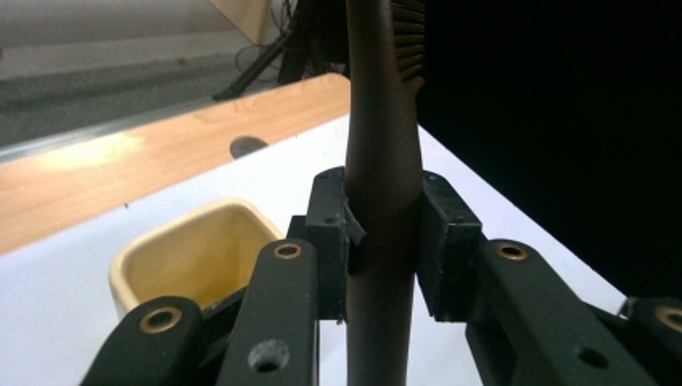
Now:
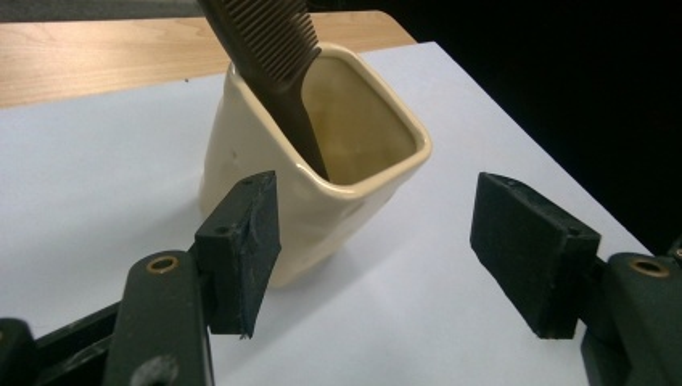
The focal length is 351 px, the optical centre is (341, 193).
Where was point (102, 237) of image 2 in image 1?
out of view
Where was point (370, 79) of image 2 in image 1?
[263, 226]
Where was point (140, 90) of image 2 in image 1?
[80, 226]
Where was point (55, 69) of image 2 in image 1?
[2, 215]
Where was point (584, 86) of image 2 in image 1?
[553, 105]
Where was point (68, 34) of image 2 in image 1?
[16, 174]
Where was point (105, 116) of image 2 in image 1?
[44, 262]
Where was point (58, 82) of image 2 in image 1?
[4, 228]
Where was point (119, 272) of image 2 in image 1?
out of view
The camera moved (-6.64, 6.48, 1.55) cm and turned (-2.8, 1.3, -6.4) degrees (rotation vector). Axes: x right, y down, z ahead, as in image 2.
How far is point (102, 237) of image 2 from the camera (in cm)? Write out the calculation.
In image 1: out of view, so can't triangulate
Depth by eye ≈ 18.9 cm
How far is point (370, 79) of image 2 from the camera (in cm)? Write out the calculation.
In image 1: (263, 226)
Lens distortion: small
With the camera's turn undone = (263, 226) rotated by (2.8, -1.3, 6.4) degrees = (253, 200)
Shift in y = 200 − 79 = 121 px
Pixels from centre = 200 − 193 = 7 px
Depth = (focal length × move down − pixels from centre × move ahead) / shift = (351 × 6.48 − 7 × 1.55) / 121 = (2274.48 − 10.85) / 121 = 2263.63 / 121 = 18.7 cm
